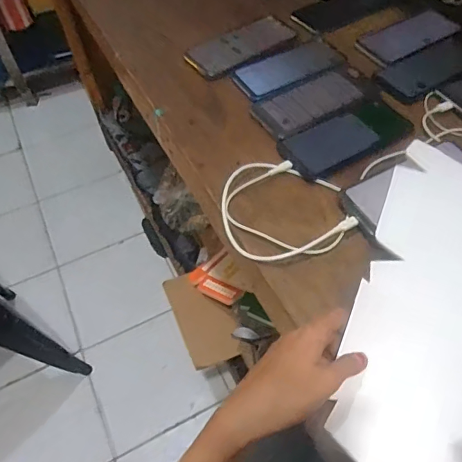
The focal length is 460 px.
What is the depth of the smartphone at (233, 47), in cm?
69.5
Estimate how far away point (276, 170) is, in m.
0.507
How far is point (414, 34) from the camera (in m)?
0.702
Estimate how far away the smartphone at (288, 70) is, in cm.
66.7
